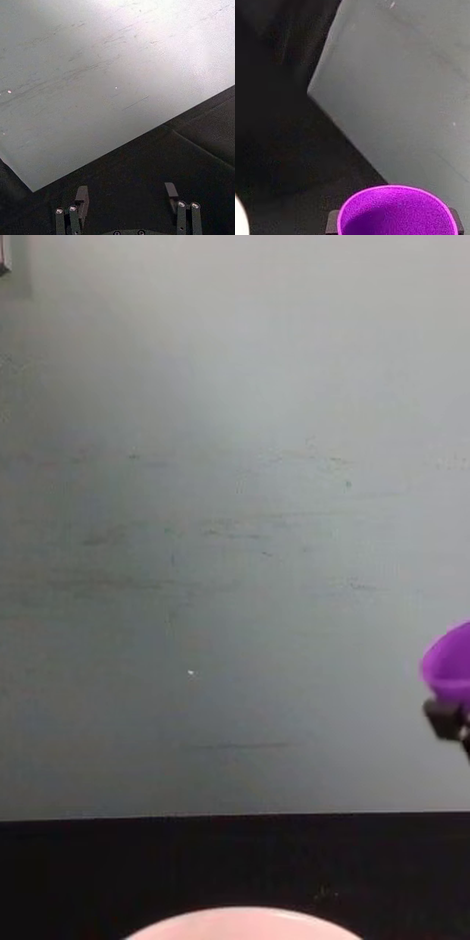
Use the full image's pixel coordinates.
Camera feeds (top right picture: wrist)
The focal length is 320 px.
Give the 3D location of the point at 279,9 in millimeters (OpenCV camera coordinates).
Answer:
(-203, -300, 880)

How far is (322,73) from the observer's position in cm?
102.6

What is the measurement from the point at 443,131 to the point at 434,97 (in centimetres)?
8.6

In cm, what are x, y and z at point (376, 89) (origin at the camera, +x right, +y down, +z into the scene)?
(6.8, -7.9, 88.4)

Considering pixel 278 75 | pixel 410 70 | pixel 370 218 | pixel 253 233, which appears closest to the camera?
pixel 370 218

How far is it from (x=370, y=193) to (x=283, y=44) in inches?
33.48

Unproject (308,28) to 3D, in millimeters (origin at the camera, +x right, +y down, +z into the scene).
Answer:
(-127, -257, 916)

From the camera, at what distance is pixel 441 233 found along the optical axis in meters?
0.15

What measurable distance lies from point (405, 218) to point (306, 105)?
448mm

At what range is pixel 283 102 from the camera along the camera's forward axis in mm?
565

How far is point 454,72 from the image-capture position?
0.72 m

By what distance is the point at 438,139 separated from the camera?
773 mm

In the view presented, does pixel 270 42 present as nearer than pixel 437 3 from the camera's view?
No

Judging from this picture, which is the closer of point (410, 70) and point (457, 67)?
point (457, 67)

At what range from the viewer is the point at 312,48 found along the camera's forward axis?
3.107 ft

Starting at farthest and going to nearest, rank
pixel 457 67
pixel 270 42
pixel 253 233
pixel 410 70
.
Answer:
pixel 270 42 > pixel 410 70 > pixel 457 67 > pixel 253 233

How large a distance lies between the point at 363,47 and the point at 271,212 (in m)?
0.61

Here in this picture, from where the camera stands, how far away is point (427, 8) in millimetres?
752

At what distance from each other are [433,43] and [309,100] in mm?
345

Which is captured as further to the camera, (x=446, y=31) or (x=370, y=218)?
(x=446, y=31)

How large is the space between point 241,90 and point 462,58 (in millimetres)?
475

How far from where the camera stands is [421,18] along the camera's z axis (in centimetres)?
76.7

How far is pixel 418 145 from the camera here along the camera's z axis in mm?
814
